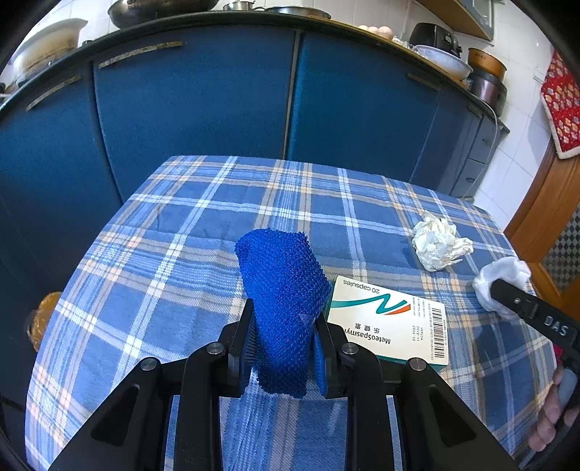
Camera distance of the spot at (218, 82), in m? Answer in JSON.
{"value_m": 0.304}
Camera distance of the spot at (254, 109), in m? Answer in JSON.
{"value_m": 0.368}
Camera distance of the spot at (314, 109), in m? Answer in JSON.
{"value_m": 0.403}
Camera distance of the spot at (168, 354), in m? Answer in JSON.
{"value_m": 0.114}
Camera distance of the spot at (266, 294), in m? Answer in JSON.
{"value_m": 0.098}
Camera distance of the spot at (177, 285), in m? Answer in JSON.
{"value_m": 0.149}
